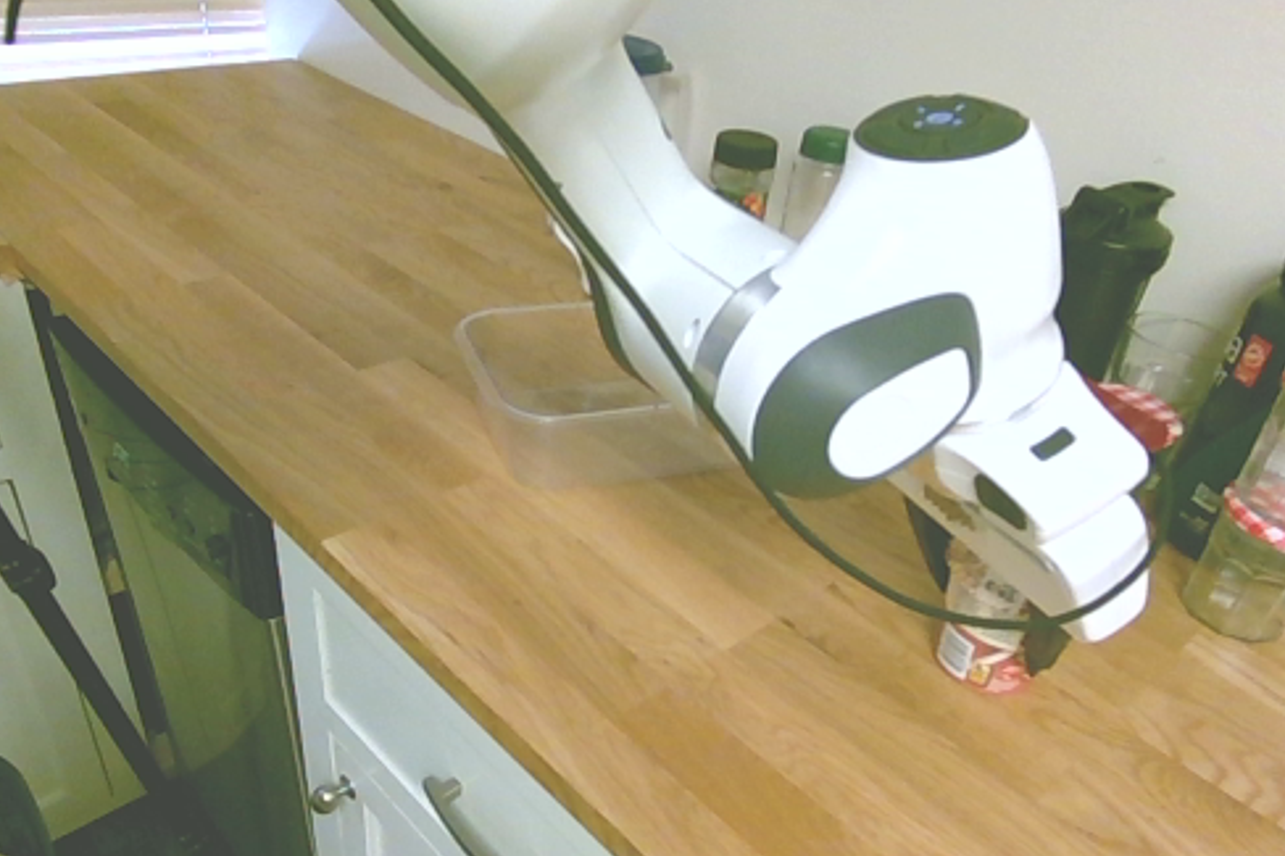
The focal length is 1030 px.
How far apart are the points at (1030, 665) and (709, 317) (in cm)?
31.6
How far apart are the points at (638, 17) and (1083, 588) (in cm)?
32.6
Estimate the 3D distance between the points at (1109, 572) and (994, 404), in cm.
9.8
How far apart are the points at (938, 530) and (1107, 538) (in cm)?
16.4
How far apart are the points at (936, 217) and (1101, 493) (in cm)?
15.3
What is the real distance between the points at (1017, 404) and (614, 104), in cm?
22.1
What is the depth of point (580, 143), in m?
0.417
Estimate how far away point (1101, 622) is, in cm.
49.7
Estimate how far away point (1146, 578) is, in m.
0.493
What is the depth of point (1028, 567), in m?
0.522
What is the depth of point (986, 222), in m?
0.400
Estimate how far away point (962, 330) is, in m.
0.408
